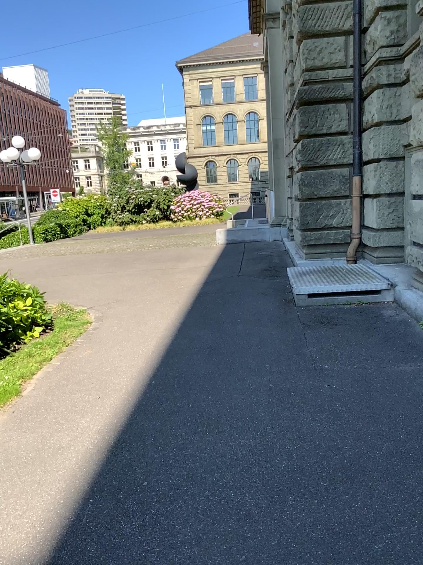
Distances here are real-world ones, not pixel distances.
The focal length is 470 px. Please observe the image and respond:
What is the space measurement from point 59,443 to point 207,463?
0.97 m

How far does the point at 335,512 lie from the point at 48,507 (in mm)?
1354

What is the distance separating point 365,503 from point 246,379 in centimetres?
152

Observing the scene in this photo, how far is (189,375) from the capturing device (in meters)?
3.73

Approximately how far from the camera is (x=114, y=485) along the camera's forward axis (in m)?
2.40

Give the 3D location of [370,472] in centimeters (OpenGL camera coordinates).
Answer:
(80, -98, -235)

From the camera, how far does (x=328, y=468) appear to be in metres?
2.41

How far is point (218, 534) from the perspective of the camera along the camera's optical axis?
2012 millimetres

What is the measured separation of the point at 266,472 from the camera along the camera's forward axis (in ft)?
7.91

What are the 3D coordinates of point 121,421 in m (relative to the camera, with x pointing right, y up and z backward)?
(-0.59, -0.95, -3.08)

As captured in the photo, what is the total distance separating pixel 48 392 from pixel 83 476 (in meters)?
1.26

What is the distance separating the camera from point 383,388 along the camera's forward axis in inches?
127

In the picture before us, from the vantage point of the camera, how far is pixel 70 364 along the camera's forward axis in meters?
4.16

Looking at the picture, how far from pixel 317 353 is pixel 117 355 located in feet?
5.87

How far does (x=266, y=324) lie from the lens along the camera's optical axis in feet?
15.9

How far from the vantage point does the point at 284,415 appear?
299 cm

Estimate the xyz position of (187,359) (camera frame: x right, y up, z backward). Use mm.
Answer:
(-202, -723, -4059)
